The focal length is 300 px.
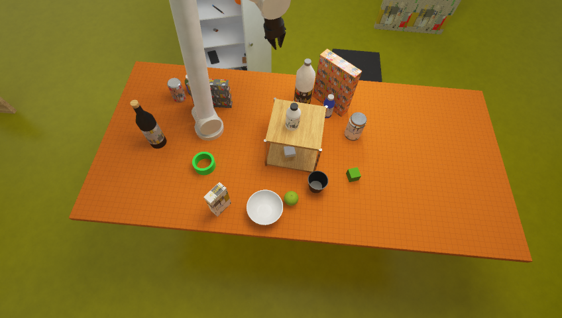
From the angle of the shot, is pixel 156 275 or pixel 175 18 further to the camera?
pixel 156 275

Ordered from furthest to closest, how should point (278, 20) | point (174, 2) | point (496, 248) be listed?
1. point (496, 248)
2. point (278, 20)
3. point (174, 2)

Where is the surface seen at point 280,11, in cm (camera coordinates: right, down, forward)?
(-0.3, -49.6, 101.9)

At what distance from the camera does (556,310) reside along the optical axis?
1.952 m

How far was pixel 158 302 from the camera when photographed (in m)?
1.905

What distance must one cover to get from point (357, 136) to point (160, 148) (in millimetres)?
955

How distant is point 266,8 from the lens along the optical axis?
0.985 metres

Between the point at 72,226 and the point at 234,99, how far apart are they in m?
1.527

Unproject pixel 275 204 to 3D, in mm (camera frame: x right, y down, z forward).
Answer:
(-25, 199, 1328)

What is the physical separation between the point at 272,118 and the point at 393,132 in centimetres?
66.1

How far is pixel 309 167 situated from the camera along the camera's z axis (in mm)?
1418

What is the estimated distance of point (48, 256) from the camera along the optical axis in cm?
201.4

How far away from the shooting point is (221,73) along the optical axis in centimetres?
169.4

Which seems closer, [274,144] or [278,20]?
[278,20]

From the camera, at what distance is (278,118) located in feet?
4.237

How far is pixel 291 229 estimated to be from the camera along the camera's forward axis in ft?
4.237

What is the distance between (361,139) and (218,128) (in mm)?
708

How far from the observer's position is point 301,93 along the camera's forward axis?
1462 mm

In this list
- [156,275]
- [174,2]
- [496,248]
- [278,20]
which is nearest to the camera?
[174,2]

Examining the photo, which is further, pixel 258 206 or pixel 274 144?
pixel 274 144

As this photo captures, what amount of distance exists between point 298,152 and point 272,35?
1.781ft

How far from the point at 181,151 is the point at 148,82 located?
49.2cm

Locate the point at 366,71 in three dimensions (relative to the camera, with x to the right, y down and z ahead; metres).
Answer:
(0.726, -0.737, 2.564)
